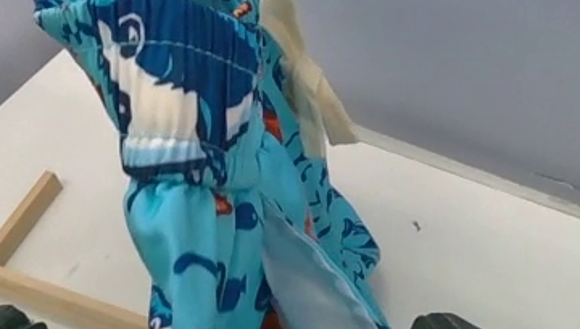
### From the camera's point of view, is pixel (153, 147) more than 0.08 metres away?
yep

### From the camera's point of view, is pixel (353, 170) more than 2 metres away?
nope

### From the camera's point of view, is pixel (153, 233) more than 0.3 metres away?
nope

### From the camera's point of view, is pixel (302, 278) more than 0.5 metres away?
nope

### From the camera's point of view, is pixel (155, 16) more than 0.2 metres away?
nope

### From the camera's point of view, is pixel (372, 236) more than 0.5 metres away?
yep

